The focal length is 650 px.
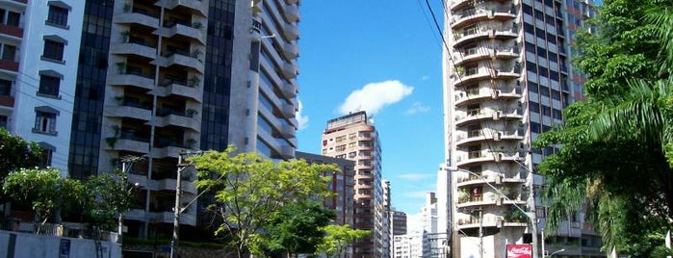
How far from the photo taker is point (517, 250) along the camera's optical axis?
2502 cm

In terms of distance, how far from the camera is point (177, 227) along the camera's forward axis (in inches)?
1156

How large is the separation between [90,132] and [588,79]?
50.3 meters

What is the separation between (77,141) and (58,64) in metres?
7.10

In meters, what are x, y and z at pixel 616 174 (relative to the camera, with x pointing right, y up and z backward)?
(7.67, -1.25, -17.88)

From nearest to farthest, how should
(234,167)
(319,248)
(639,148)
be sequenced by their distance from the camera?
(639,148), (234,167), (319,248)

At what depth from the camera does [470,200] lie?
7694 cm

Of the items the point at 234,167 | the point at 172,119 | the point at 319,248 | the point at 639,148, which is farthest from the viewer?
the point at 172,119

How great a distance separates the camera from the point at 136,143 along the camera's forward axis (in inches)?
2375

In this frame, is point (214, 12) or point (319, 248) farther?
point (214, 12)

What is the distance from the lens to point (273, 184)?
37375 millimetres

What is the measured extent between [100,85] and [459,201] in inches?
1667

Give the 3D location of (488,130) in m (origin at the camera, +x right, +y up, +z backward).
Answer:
(18.18, -0.17, -78.00)

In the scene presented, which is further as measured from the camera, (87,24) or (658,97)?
(87,24)

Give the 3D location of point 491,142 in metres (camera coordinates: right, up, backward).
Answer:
(18.35, -1.65, -77.25)

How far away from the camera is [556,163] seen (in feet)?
59.3

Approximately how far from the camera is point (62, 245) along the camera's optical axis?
37938mm

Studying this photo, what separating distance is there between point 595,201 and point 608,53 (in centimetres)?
985

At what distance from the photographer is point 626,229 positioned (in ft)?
73.3

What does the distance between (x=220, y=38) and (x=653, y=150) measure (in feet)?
185

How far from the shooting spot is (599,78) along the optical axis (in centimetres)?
1683

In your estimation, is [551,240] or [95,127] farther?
[551,240]

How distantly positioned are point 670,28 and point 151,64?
57.1m
